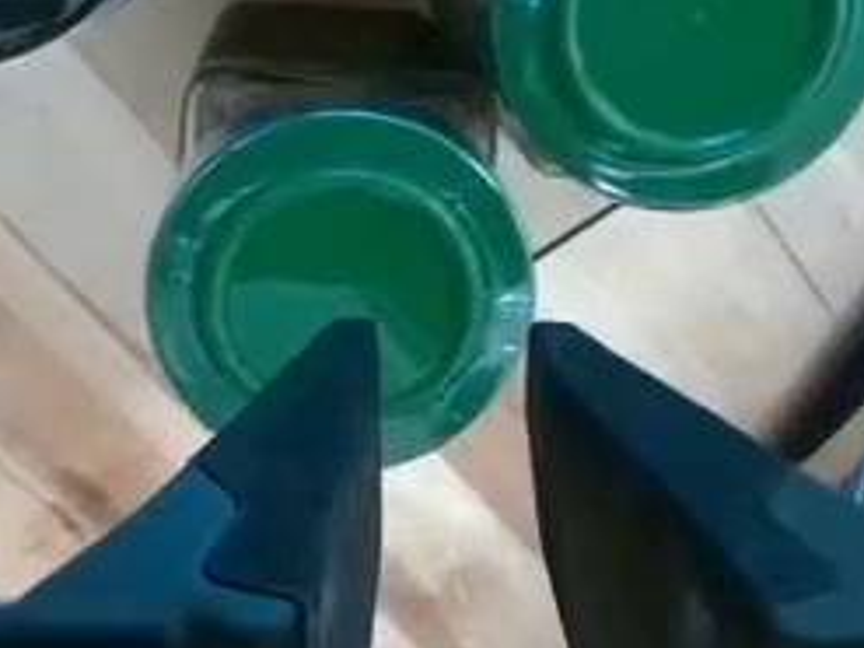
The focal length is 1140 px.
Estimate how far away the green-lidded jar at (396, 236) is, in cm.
12.9
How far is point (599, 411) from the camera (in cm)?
8.4
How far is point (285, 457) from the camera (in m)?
0.07
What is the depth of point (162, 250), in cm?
12.8
